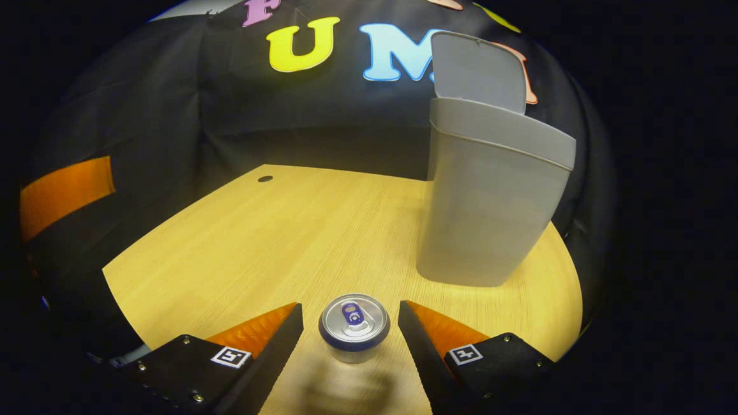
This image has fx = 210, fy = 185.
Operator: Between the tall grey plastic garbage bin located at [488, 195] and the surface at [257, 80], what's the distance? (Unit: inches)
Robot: It comes to 32.7 inches.
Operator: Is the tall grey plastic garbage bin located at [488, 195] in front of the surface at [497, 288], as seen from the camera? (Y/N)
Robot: Y
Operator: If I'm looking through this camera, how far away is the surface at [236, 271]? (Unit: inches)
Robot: 11.2 inches from the camera.
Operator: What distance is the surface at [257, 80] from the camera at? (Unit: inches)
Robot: Approximately 21.1 inches.
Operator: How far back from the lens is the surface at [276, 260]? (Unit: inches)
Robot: It's 12.7 inches away.
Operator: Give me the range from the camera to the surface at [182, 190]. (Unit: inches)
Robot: Its depth is about 27.4 inches.
